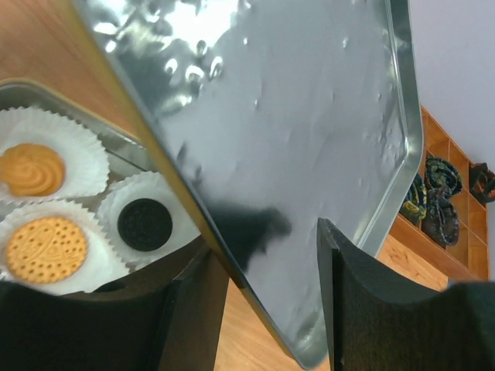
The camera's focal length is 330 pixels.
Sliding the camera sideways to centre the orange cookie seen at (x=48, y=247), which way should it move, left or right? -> left
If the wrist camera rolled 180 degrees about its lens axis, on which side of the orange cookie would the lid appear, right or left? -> left
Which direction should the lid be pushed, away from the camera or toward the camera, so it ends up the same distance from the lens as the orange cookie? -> away from the camera
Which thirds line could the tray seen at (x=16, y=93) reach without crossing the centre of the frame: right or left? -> left
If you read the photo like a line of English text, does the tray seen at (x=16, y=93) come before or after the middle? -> before
